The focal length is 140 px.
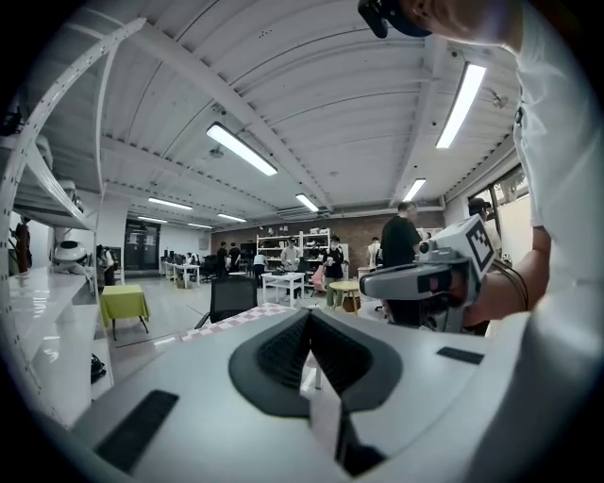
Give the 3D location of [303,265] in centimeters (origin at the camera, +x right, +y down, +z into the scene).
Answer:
(-2.8, 79.2, 455.1)

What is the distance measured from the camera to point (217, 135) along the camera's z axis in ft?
4.066

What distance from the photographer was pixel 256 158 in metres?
1.775

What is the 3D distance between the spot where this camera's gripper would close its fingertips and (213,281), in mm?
1580

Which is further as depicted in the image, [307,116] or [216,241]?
[216,241]

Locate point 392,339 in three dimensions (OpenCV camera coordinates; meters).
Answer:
(0.044, 0.049, 0.056)

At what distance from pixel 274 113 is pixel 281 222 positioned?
3838 mm

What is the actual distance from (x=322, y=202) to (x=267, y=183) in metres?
1.609

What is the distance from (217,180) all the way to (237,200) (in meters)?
1.301

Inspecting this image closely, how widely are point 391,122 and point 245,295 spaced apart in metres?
2.774

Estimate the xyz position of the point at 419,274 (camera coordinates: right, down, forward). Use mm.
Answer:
(119, 34, 123)

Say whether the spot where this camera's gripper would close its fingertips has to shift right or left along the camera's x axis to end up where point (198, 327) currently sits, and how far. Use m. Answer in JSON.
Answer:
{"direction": "left", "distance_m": 0.831}

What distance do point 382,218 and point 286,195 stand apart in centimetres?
314.0

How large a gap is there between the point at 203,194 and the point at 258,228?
2228 millimetres

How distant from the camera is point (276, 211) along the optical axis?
486.8 cm

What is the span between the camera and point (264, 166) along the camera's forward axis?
1966 millimetres

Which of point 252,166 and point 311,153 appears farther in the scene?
point 252,166

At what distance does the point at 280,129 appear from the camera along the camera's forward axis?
1.662m

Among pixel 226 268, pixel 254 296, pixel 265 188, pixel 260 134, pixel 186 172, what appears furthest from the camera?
pixel 226 268

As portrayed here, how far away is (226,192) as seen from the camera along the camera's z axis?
317.2cm

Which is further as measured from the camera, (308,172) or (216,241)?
(216,241)

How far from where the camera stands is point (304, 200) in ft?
11.181

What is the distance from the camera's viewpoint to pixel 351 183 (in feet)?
10.660

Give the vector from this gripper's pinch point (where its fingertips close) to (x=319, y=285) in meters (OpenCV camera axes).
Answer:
(0.406, 1.160, 3.675)

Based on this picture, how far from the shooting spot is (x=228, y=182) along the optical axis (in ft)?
9.961

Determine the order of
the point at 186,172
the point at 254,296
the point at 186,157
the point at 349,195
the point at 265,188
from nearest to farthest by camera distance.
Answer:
the point at 254,296, the point at 186,157, the point at 186,172, the point at 265,188, the point at 349,195

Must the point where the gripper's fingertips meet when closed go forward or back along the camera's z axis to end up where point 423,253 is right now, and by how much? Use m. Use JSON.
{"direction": "forward", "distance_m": 0.074}
